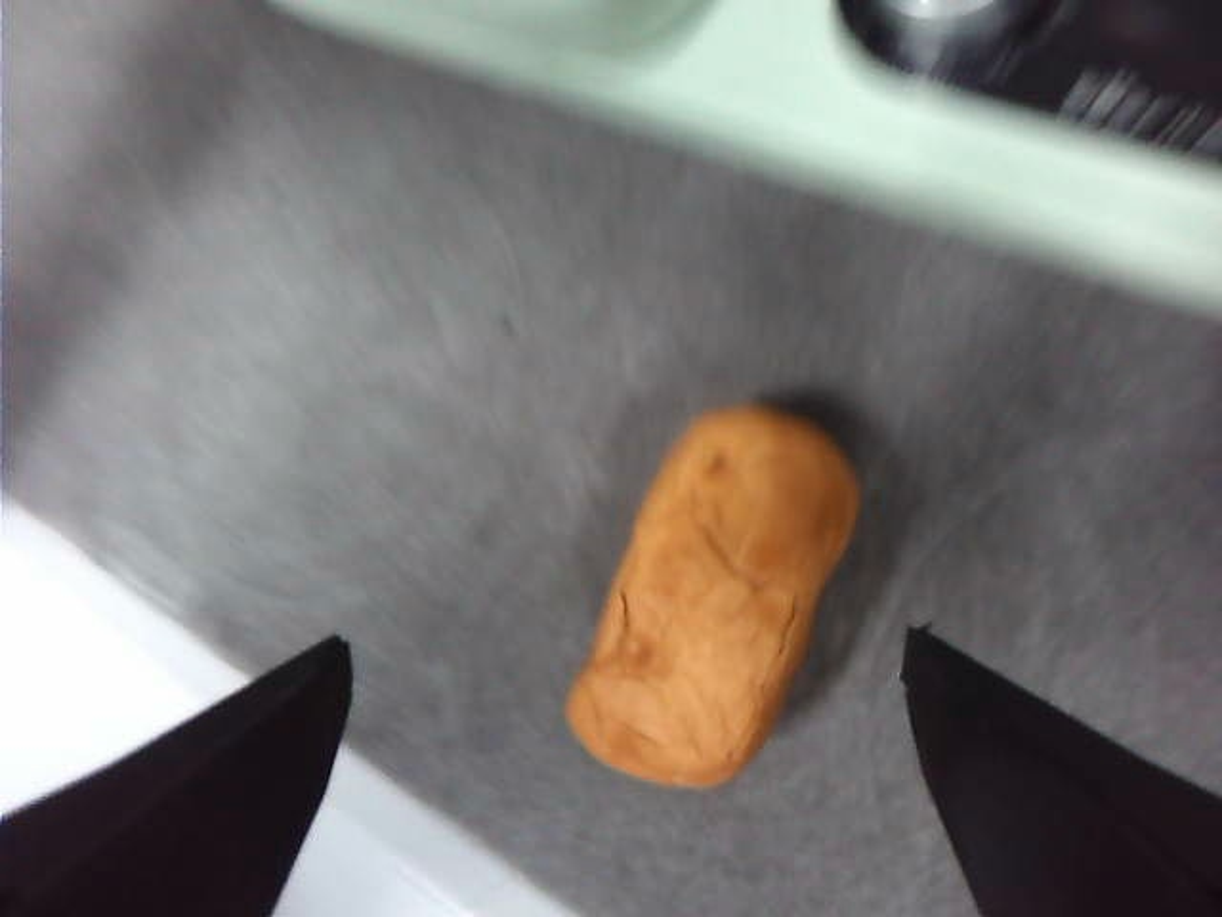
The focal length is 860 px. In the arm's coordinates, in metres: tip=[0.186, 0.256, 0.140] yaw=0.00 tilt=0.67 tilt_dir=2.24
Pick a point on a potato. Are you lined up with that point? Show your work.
Potato: at (716, 595)
Going straight down, the gripper lands at: (764, 635)
Offset right in the picture ≈ -0.009 m
Offset up in the picture ≈ 0.008 m
Picture right, in the arm's axes = (cos(yaw), sin(yaw)) = (cos(0.00), sin(0.00)) = (1.000, 0.000)
Picture up, in the arm's axes = (-sin(yaw), cos(yaw)) = (0.000, 1.000)
Move = offset right × picture right + offset up × picture up = -0.009 × (1.000, 0.000) + 0.008 × (0.000, 1.000) = (-0.009, 0.008) m
New position = tip + move = (0.186, 0.256) + (-0.009, 0.008) = (0.177, 0.264) m
Length of the move = √((-0.009)² + 0.008²) = 0.012 m
Lined up (within 0.02 m)? 0.012 < 0.02, so yes
